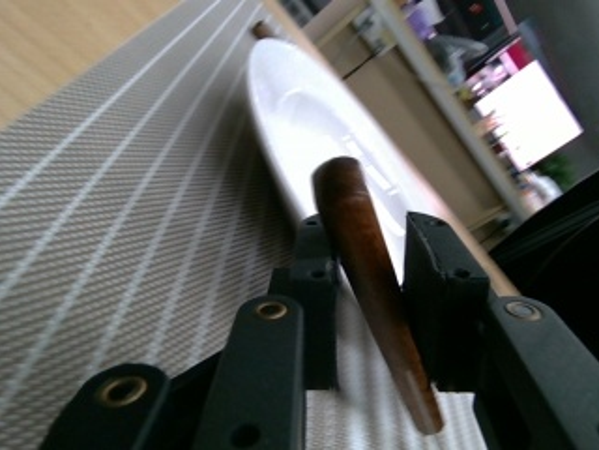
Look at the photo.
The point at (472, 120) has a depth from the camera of 1.87 m.
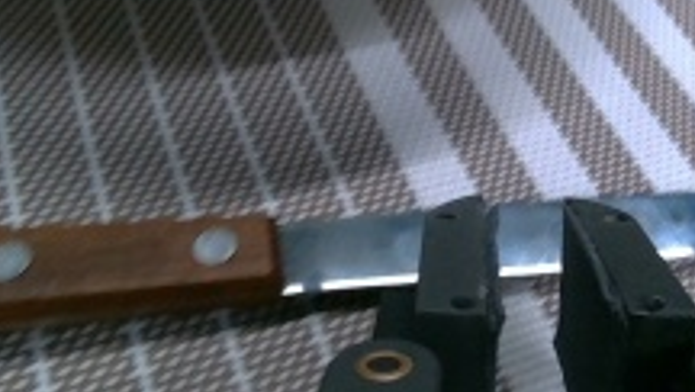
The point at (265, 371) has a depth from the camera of 0.11 m.
